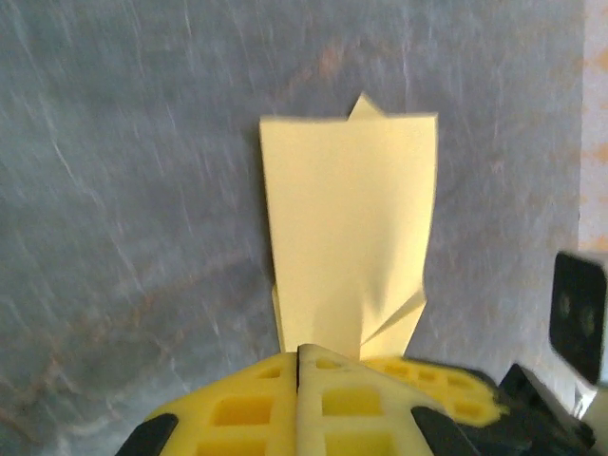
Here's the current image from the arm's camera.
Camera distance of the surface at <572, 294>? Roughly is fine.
From where the picture was taken, the surface at <572, 294> is about 144 millimetres away.

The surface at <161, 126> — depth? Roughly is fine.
The camera sees the surface at <161, 126> at a depth of 106 millimetres.

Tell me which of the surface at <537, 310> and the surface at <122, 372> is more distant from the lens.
When the surface at <537, 310> and the surface at <122, 372> are compared by camera distance, the farther is the surface at <537, 310>.

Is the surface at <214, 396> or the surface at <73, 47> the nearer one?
Comparing the surface at <214, 396> and the surface at <73, 47>, the smaller distance from the camera belongs to the surface at <214, 396>.

